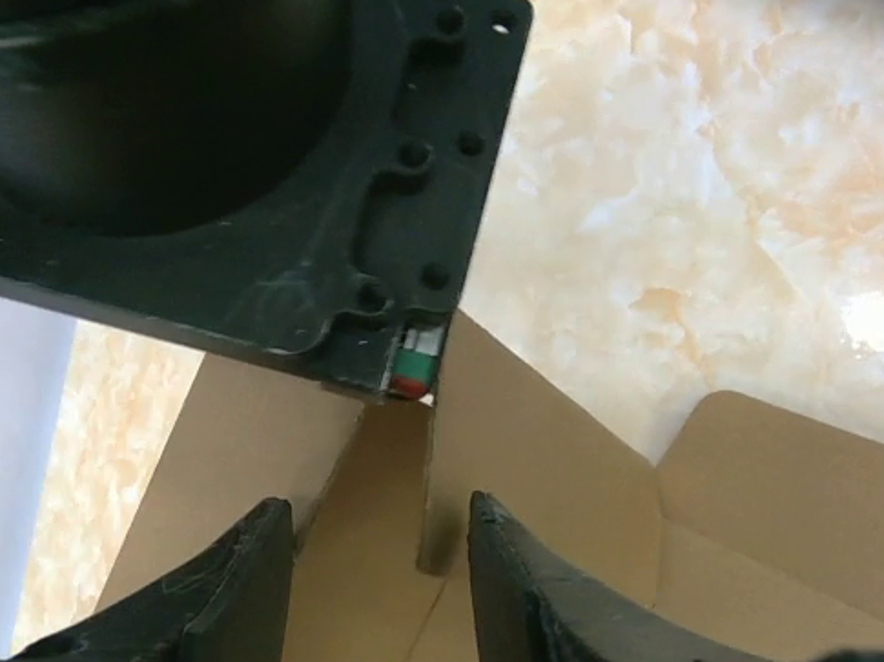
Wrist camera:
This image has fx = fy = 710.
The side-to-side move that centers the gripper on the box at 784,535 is 15 cm to the right.
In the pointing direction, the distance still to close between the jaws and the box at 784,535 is 6 cm.
